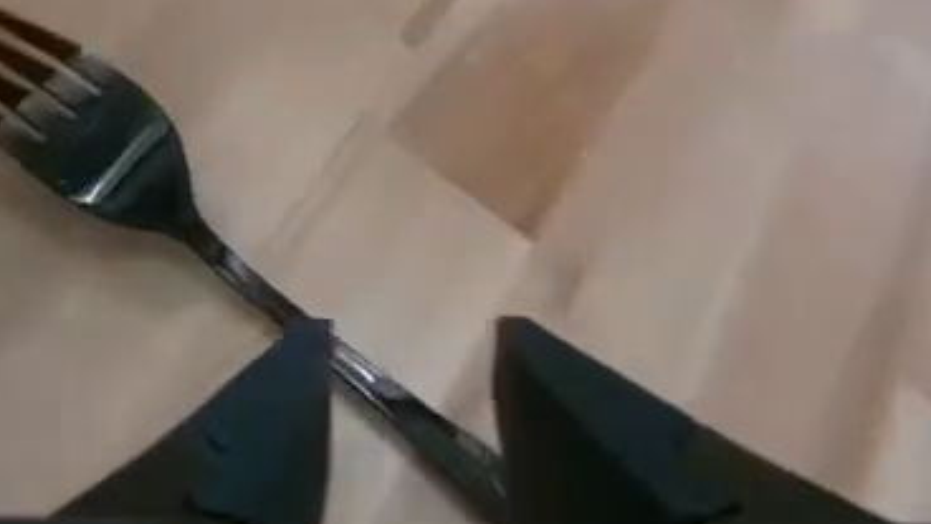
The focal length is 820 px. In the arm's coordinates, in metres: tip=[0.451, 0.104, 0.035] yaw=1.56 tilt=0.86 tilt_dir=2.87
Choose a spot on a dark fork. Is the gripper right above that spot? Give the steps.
Dark fork: pixel (54, 105)
Spot straight below the gripper: (339, 428)
Offset right in the image ≈ -0.056 m
Offset up in the image ≈ 0.052 m
Image right, in the arm's axes = (cos(yaw), sin(yaw)) = (cos(1.56), sin(1.56)) = (0.011, 1.000)
Image up, in the arm's axes = (-sin(yaw), cos(yaw)) = (-1.000, 0.011)
Move = offset right × image right + offset up × image up = -0.056 × (0.011, 1.000) + 0.052 × (-1.000, 0.011) = (-0.053, -0.055) m
Target = tip + move = (0.451, 0.104) + (-0.053, -0.055) = (0.398, 0.049) m
Length of the move = √((-0.053)² + (-0.055)²) = 0.076 m
Lined up (within 0.02 m)? 0.076 ≥ 0.02, so no
